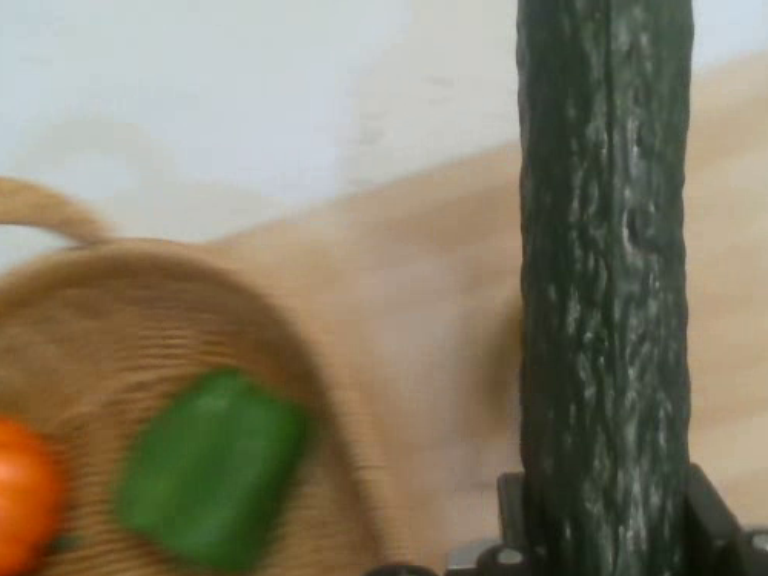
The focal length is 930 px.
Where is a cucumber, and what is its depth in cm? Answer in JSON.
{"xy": [607, 307], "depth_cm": 15.9}
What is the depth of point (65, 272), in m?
0.427
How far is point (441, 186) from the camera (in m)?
0.443
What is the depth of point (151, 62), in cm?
49.8
